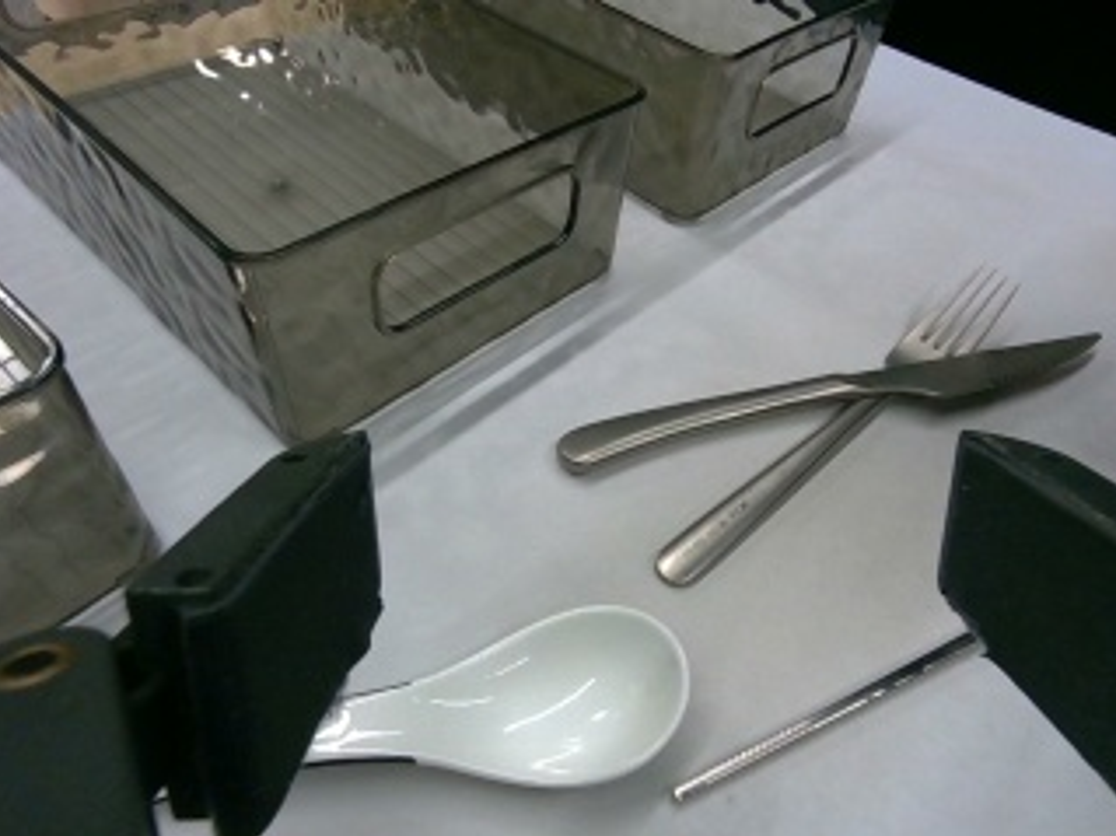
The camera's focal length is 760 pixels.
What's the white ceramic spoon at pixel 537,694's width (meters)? My estimate is 0.033 m.
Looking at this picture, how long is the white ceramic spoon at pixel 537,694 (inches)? Looks like 3.0 in.
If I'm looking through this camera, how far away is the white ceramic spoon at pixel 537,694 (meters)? Maybe 0.192 m.
